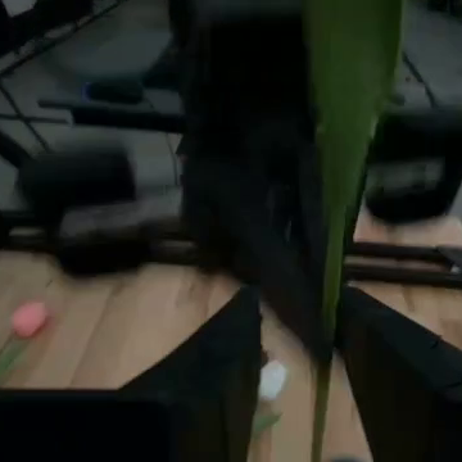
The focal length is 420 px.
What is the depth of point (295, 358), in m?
0.52
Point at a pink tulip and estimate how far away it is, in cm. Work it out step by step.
Position in the image: (31, 315)
Edges: (14, 333), (42, 304)
Apparent size = sqrt((42 - 14)**2 + (333 - 304)**2) = 40 px
Actual size ~ 4.7 cm
Distance from the camera = focal length * actual size / apparent size = 420 * 4.7 / 40 = 49.4 cm
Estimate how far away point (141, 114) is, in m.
0.89
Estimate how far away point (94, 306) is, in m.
0.56
